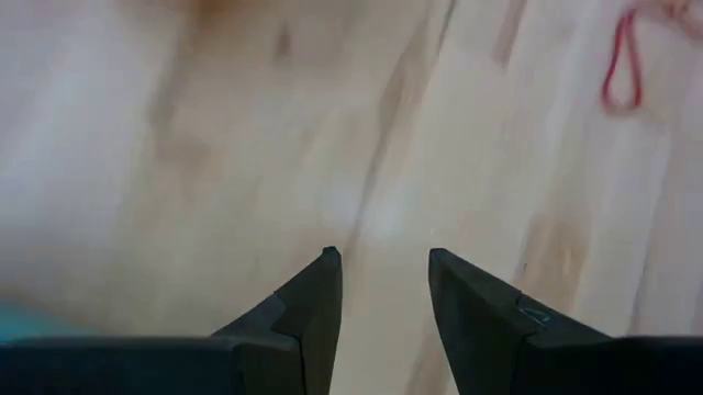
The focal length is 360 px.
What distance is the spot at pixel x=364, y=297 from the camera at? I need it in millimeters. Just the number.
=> 190
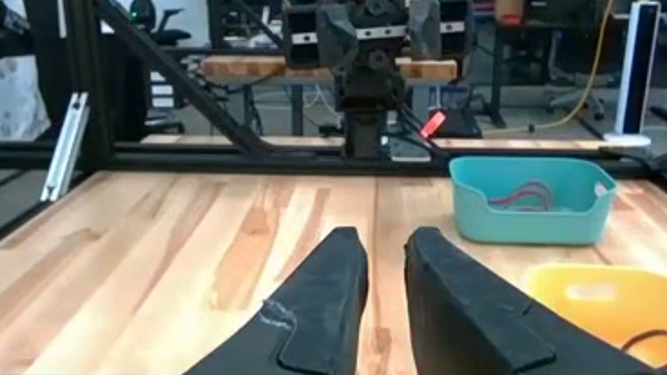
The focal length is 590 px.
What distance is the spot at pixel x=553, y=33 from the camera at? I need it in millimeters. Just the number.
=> 3954
